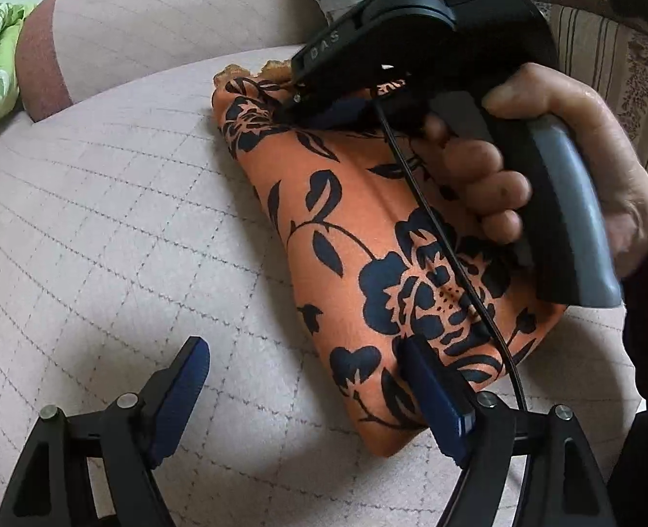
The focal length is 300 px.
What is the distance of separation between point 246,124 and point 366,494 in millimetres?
215

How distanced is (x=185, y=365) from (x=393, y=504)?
11.0 centimetres

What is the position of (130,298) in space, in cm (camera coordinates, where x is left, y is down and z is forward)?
(10.7, 2.0, 13.9)

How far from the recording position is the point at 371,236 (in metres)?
0.123

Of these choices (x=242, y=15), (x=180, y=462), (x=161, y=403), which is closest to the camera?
(x=161, y=403)

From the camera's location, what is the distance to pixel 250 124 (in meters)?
0.169

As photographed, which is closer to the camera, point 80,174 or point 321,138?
point 321,138

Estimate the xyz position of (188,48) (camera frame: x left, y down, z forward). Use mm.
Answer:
(203, -332, 331)

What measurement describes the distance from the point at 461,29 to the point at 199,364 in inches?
6.44

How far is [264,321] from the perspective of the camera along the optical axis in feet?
0.473

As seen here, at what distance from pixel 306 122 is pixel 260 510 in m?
0.212

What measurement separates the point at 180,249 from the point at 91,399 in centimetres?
10.2

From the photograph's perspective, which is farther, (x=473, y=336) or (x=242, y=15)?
(x=242, y=15)

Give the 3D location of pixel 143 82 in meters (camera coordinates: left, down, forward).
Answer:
(0.242, -0.249, 0.292)

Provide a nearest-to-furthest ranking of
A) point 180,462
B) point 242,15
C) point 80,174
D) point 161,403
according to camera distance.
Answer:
point 161,403 → point 180,462 → point 80,174 → point 242,15

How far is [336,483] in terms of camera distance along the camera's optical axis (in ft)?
0.344

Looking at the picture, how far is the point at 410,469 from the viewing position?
10.9 centimetres

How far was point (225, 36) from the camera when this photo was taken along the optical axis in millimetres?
347

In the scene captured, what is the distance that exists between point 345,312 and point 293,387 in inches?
1.88

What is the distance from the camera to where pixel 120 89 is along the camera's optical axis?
282 mm

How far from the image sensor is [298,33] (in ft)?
1.301

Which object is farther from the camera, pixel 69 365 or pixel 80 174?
pixel 80 174

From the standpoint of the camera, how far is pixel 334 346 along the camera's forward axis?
0.110 metres
